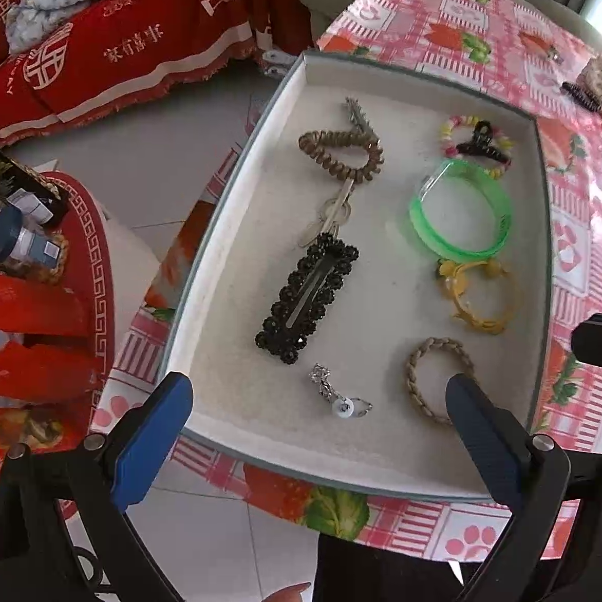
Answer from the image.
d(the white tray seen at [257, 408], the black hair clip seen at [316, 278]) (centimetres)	8.6
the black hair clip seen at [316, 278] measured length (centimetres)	8.0
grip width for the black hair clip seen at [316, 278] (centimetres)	2.6
